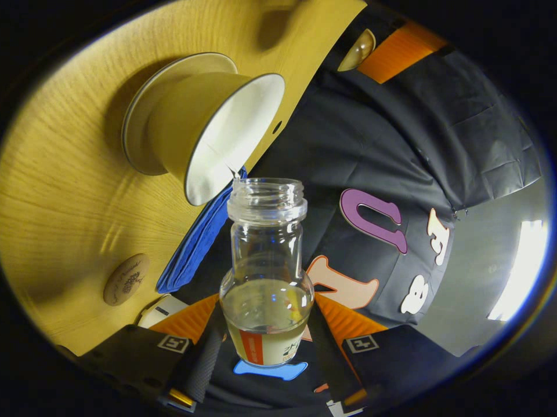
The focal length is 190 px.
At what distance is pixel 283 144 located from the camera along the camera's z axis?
70.3 centimetres

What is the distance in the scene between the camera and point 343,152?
2.427 ft

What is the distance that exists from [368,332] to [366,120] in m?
1.016

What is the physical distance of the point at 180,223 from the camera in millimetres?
280

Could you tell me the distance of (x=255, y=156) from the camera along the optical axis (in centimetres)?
55.4

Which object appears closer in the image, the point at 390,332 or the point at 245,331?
the point at 390,332

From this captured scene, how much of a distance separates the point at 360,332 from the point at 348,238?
599mm

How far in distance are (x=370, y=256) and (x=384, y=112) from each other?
30.90 inches

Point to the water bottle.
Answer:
(267, 272)

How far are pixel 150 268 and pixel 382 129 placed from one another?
109.6 cm

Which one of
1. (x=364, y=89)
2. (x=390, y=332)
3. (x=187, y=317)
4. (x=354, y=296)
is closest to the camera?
(x=390, y=332)

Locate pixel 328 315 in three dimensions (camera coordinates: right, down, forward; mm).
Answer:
(32, 76, 97)

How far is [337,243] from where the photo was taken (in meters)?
0.620

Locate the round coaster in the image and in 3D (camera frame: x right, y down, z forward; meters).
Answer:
[127,279], at (-0.183, 0.097, 0.154)

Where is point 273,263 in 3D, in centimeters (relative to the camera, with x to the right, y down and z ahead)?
(-0.2, 3.3, 9.3)

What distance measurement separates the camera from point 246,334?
89 mm

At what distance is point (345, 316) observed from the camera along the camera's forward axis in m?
0.094

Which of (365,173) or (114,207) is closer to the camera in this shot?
(114,207)

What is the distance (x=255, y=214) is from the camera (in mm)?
86
